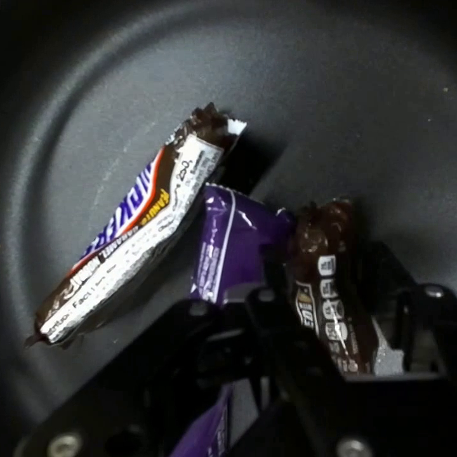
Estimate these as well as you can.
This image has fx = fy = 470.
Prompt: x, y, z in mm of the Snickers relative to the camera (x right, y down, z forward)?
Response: (-40, 2, 190)

